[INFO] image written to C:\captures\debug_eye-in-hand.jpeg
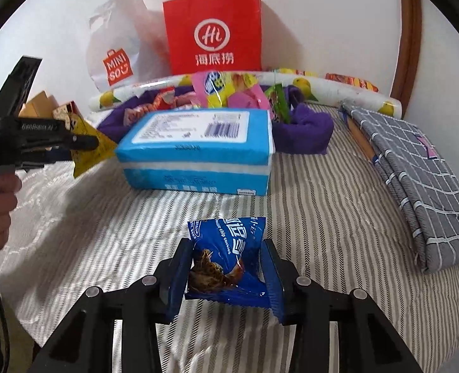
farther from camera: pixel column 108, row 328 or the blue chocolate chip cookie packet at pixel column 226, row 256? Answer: The blue chocolate chip cookie packet at pixel column 226, row 256
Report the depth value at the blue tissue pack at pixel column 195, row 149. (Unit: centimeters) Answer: 16.5 centimeters
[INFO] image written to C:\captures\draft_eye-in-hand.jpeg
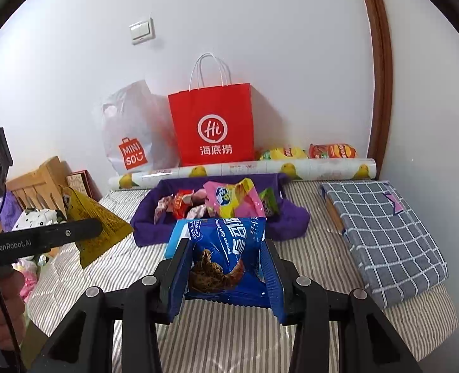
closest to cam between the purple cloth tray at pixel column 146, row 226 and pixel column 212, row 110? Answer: The purple cloth tray at pixel column 146, row 226
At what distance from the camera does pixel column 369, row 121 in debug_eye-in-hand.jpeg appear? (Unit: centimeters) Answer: 25.1 centimeters
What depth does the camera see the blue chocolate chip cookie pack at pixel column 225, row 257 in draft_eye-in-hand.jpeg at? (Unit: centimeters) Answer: 11.0 centimeters
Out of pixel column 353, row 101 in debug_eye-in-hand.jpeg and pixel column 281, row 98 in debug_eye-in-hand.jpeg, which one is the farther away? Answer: Pixel column 353, row 101 in debug_eye-in-hand.jpeg
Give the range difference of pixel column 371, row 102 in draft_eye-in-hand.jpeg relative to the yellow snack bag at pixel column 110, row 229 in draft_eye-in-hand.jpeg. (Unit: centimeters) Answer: 35.4 centimeters
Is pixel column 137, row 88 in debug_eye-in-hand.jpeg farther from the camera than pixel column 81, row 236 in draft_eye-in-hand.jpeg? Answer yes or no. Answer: Yes
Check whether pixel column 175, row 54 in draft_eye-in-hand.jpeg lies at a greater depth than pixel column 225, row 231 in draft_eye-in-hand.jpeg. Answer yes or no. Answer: Yes
